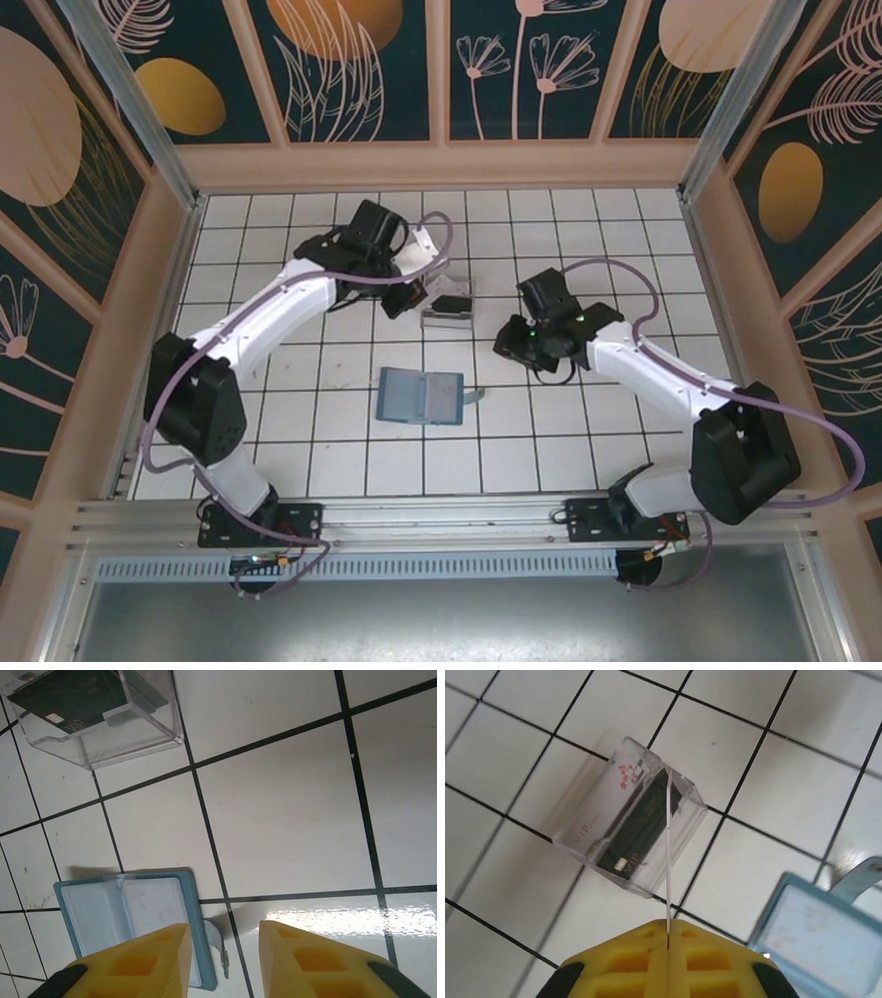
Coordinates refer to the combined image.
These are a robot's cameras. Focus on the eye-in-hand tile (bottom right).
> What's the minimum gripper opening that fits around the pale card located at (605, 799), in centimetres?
I'd put it at 2.8 cm.
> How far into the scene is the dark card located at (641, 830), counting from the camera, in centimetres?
I'd estimate 23.1 cm.
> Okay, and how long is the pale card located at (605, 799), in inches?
3.5 in, roughly.
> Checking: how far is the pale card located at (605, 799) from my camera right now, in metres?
0.216 m from the camera.
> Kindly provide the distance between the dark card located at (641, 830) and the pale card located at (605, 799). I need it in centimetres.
They're about 4.0 cm apart.
